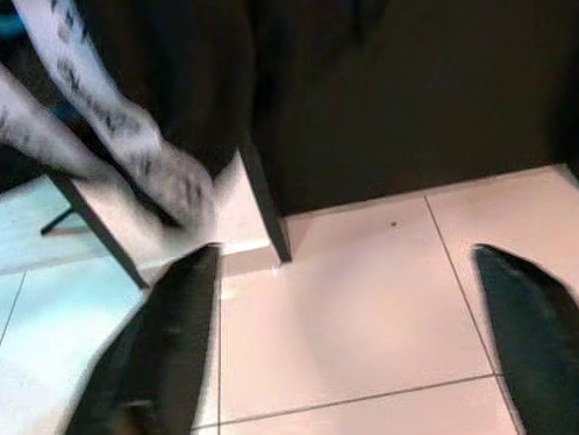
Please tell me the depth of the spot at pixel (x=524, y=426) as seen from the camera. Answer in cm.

Estimated at 8.6 cm.

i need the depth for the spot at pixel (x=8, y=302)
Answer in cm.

Roughly 115.3 cm from the viewpoint.

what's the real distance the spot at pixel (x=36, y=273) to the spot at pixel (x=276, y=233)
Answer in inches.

25.5 in or so.

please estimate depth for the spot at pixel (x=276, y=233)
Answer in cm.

Estimated at 98.7 cm.

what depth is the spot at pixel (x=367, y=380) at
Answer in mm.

917 mm from the camera.

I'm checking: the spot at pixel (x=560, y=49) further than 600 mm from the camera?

yes

